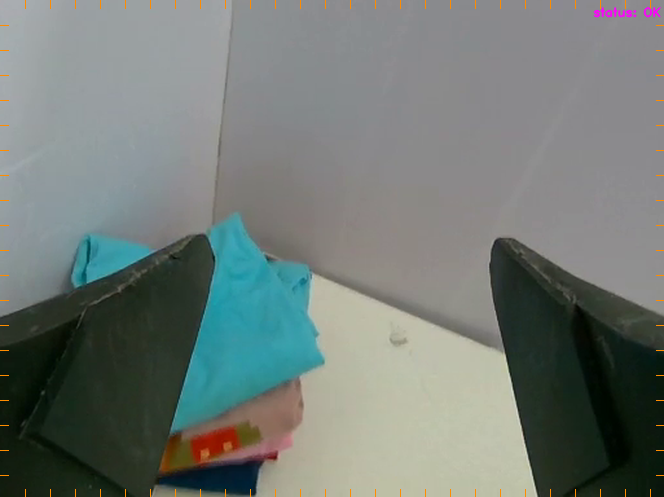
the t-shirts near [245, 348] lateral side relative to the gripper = left
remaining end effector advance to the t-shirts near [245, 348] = 93 mm
